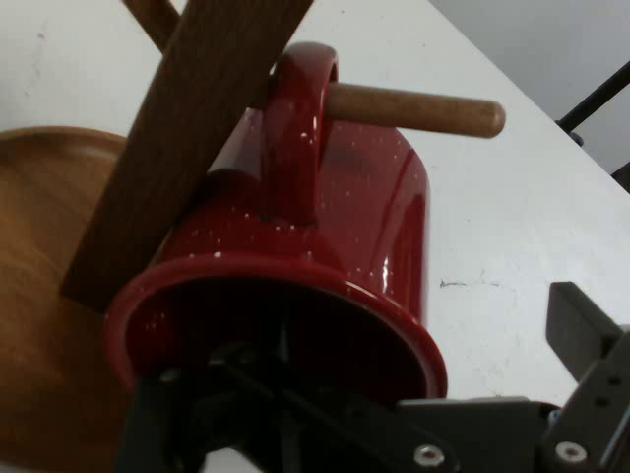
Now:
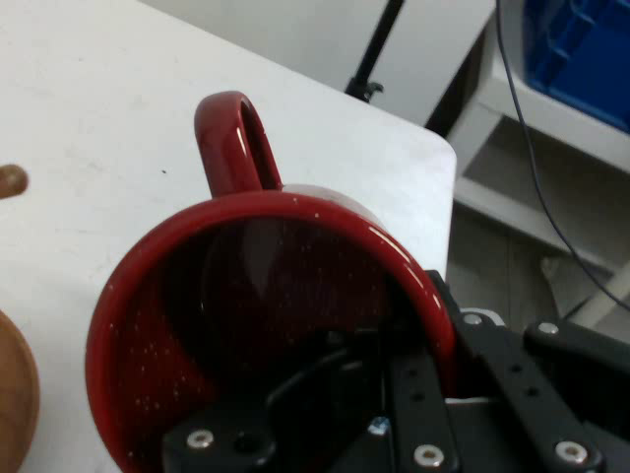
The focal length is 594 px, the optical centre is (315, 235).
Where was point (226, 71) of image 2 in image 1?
[469, 67]
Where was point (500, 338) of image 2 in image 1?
on the gripper
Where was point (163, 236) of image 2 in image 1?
moved
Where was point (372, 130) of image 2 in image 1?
[592, 181]
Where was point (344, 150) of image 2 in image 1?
[564, 190]
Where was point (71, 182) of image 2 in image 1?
hidden
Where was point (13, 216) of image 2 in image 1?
hidden
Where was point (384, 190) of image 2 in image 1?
[596, 248]
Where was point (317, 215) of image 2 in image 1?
moved
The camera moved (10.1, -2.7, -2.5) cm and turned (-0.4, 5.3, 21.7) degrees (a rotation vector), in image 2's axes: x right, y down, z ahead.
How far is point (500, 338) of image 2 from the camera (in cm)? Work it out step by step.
Same point in image 1: it moves with the camera, so can't triangulate
Depth ~ 13.6 cm
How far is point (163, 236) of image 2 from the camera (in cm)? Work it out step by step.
Same point in image 1: it moved, so can't triangulate
Depth ~ 14.1 cm
